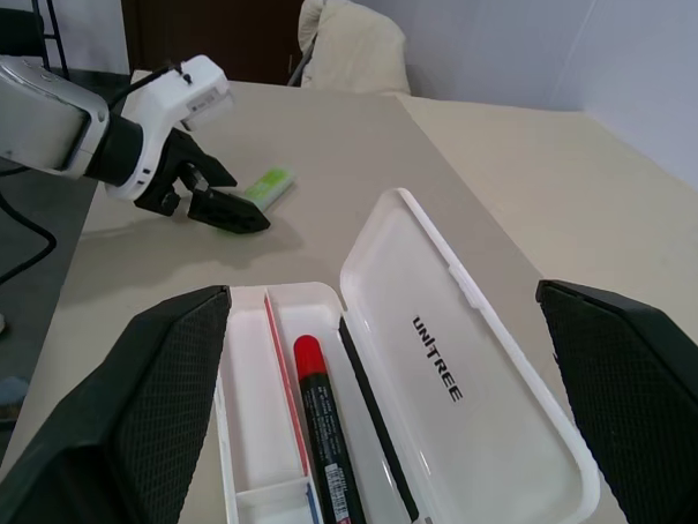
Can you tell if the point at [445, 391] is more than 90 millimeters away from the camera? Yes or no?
Yes.
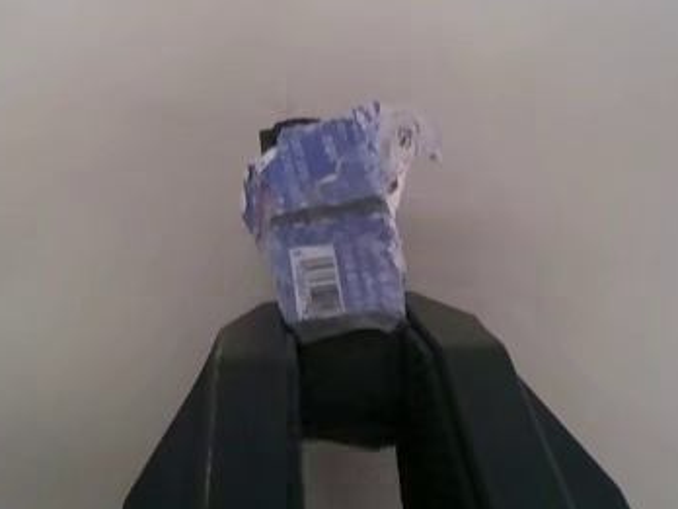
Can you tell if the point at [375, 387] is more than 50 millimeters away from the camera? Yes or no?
Yes.
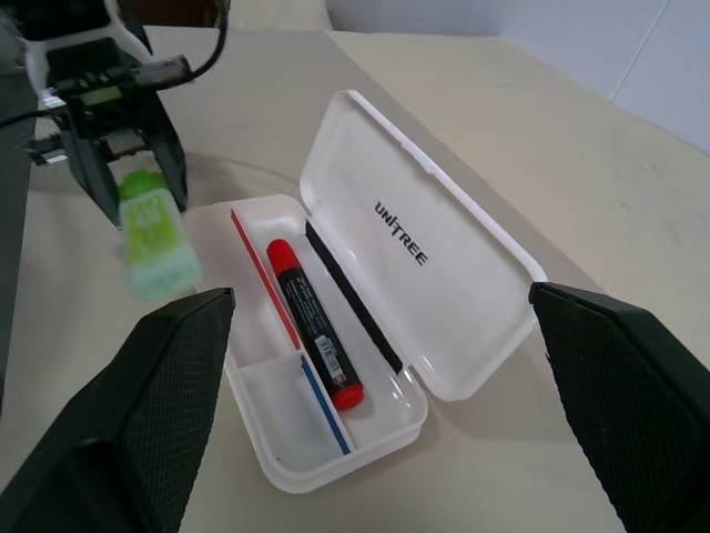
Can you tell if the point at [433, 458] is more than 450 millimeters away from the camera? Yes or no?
No.
